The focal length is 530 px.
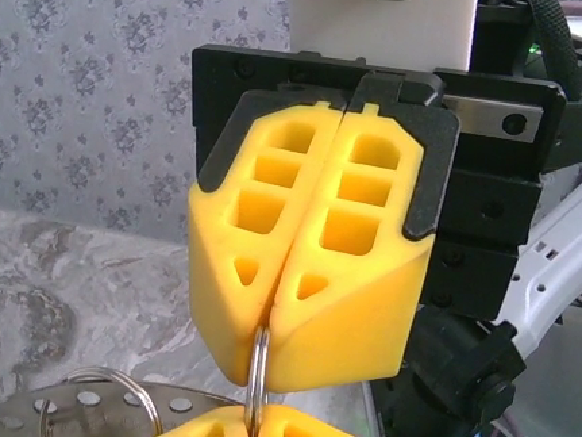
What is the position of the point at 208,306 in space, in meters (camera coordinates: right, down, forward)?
(-0.016, 0.017, 0.104)

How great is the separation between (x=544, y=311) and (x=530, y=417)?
0.694 feet

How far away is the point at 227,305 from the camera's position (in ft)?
0.309

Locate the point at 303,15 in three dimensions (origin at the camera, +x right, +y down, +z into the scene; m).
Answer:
(0.003, -0.055, 0.147)

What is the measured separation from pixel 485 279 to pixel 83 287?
0.479 m

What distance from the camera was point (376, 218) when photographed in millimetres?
105

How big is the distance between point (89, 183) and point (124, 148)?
75mm

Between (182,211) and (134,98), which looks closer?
(134,98)

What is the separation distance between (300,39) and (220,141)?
4.8 centimetres

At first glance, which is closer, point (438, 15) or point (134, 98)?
point (438, 15)

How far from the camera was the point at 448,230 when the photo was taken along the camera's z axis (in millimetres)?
157

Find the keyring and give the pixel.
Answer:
(259, 368)

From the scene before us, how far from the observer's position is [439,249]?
158 mm

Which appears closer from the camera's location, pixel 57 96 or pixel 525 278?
pixel 525 278

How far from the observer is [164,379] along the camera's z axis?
1.534 ft

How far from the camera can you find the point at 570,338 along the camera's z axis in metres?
0.701

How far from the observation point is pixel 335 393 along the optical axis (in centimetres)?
51.0

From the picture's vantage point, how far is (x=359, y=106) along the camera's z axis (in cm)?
12.8
